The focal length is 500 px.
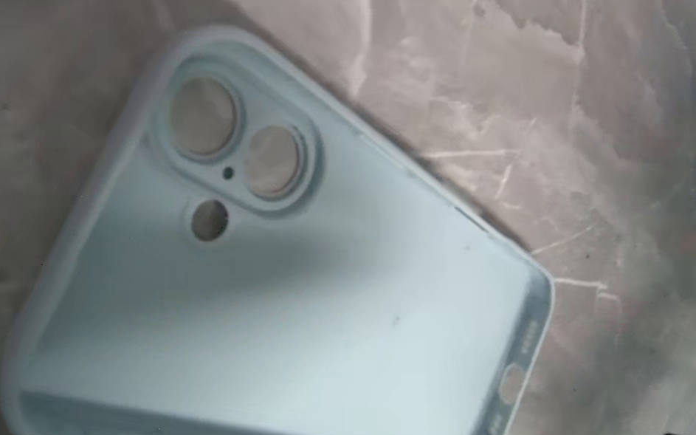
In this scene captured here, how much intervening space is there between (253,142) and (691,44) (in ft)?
0.735

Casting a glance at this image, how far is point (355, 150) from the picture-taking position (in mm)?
118

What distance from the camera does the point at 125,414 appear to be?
97 mm

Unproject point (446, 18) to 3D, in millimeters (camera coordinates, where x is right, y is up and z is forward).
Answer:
(25, 49, 129)

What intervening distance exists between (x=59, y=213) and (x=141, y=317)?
0.080 ft

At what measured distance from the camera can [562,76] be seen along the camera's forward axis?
0.553ft

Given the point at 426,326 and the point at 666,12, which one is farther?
the point at 666,12

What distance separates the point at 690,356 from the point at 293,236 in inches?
11.80

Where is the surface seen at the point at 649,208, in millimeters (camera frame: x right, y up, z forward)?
(138, 4, 233)

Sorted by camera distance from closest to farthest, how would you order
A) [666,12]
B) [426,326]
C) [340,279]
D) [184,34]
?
[184,34], [340,279], [426,326], [666,12]

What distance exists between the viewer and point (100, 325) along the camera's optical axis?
0.090 m

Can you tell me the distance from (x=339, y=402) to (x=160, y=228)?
0.221 ft

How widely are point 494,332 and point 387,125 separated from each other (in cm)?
8.5

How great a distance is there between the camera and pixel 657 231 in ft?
0.796

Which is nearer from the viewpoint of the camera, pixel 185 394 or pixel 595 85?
pixel 185 394

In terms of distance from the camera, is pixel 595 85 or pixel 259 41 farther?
pixel 595 85

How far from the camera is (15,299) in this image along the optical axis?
81 mm

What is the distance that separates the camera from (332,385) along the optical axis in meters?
0.129

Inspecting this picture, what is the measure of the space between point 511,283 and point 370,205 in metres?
0.073

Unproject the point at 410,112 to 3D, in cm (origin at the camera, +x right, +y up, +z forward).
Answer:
(1.6, 2.6, 12.8)

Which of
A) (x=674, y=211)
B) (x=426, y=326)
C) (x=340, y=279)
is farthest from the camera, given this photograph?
(x=674, y=211)

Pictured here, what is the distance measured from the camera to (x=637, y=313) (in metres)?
0.246

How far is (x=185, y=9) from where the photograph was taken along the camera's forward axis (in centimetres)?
8.8
